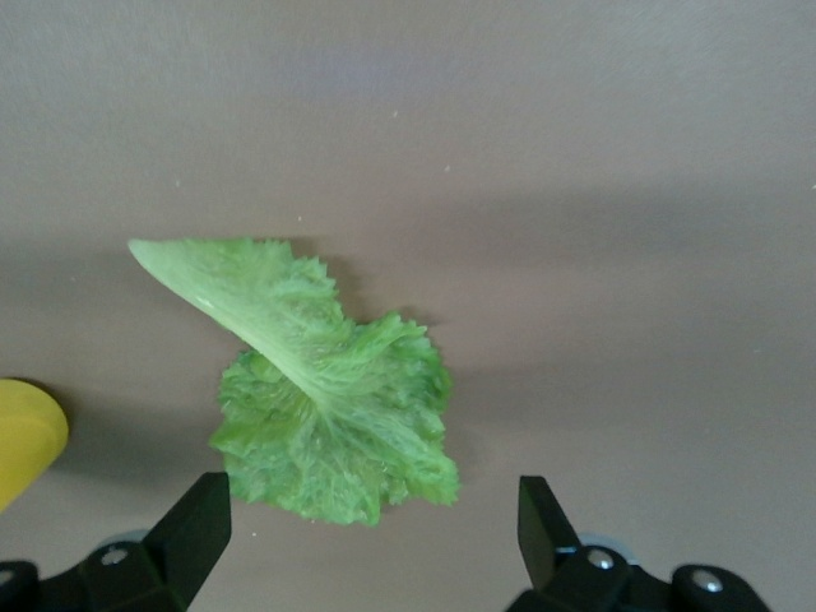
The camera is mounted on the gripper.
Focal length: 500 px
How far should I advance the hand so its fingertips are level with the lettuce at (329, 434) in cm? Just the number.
5.6

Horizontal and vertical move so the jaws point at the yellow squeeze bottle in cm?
15.1 to the left, then 0.6 up

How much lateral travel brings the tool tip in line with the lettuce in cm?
2.5 to the left

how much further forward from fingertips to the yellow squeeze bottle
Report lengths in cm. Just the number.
4.8

